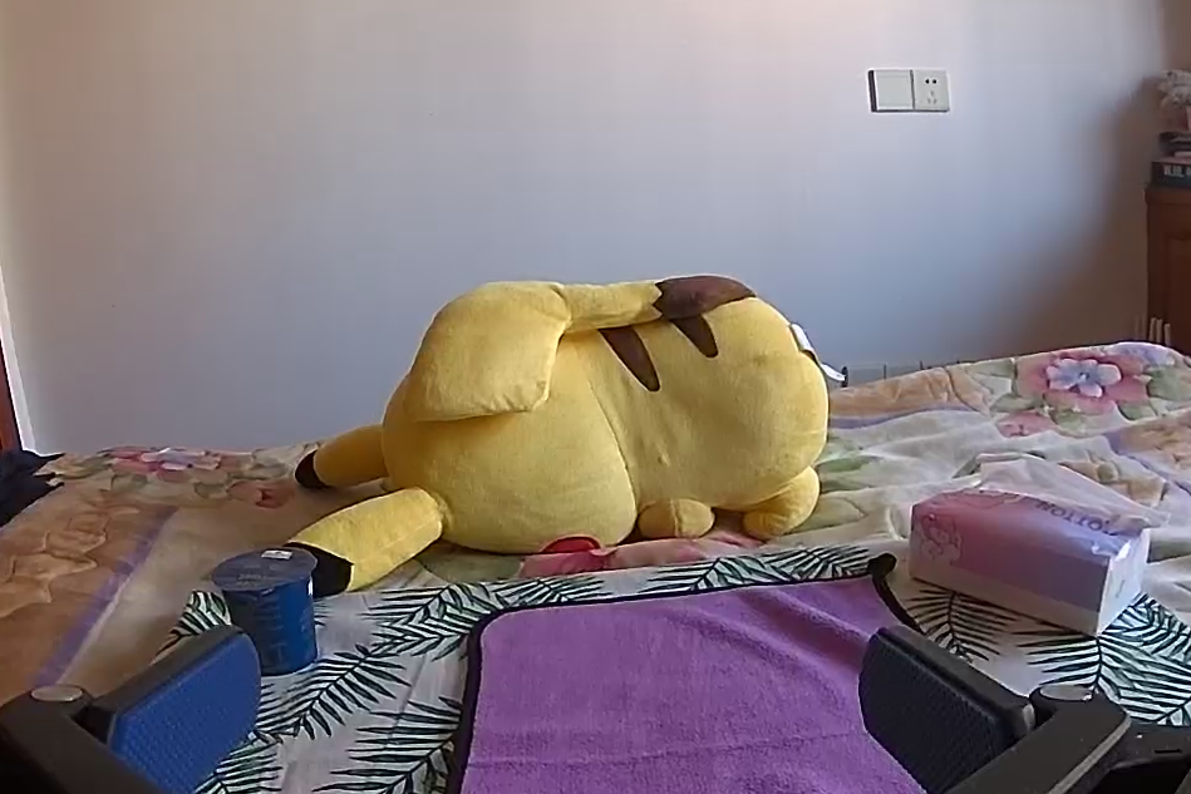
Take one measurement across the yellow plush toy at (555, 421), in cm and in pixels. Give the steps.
True size ≈ 21.2 cm
Endpoints: (538, 284), (571, 538)
Size in the image = sqrt((571 - 538)^2 + (538 - 284)^2) = 256 px
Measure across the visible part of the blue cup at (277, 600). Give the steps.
True size ≈ 8.0 cm
Endpoints: (254, 552), (308, 665)
Size in the image = sqrt((308 - 254)^2 + (665 - 552)^2) = 125 px
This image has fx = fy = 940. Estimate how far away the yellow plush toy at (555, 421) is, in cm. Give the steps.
Depth = focal length * true size / size in the image = 940 * 21.2 / 256 = 77.8 cm
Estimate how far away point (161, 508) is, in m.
0.851
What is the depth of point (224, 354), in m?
1.787
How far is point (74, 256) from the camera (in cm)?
171.7
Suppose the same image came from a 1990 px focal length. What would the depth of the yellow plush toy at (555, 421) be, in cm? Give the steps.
Depth = focal length * true size / size in the image = 1990 * 21.2 / 256 = 164.8 cm
